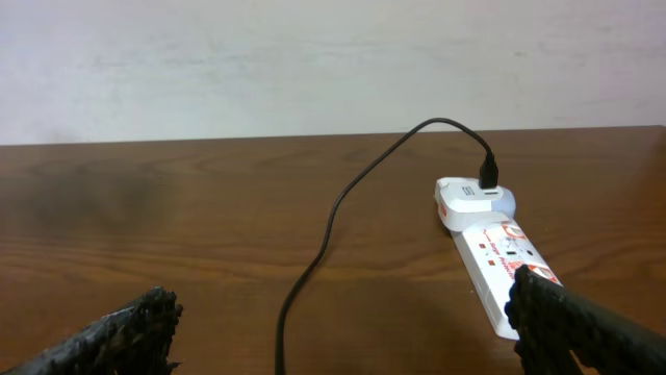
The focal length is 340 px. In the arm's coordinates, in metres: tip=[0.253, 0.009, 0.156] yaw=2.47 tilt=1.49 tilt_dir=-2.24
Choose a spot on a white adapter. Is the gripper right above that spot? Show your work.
White adapter: at (477, 209)
Spot straight below the gripper: below the image
Gap right in the image ≈ 0.135 m
Gap up in the image ≈ 0.207 m
Image right, in the arm's axes = (cos(yaw), sin(yaw)) = (cos(2.47), sin(2.47)) = (-0.783, 0.622)
Image up, in the arm's axes = (-sin(yaw), cos(yaw)) = (-0.622, -0.783)
Move = gap right * image right + gap up * image up = 0.135 * (-0.783, 0.622) + 0.207 * (-0.622, -0.783) = (-0.234, -0.078) m
Goal = tip + move = (0.253, 0.009) + (-0.234, -0.078) = (0.019, -0.069) m
Distance to move = sqrt((-0.234)^2 + (-0.078)^2) = 0.247 m
Lined up (within 0.02 m)? 0.247 >= 0.02, so no
